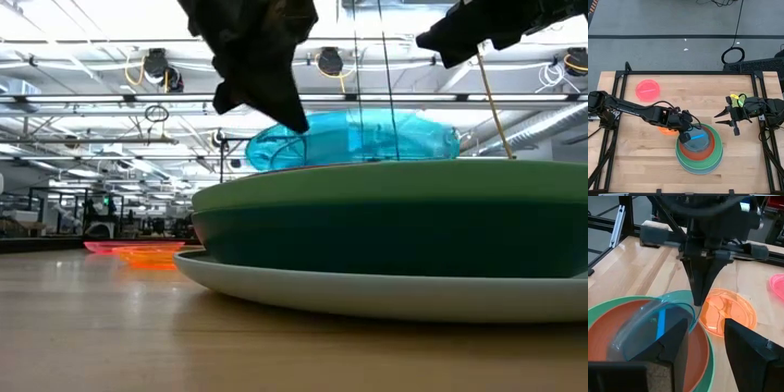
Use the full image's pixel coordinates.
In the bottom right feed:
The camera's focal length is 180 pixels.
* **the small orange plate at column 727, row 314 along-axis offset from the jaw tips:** 29.1 cm.
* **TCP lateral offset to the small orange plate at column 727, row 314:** Right: 8.4 cm.
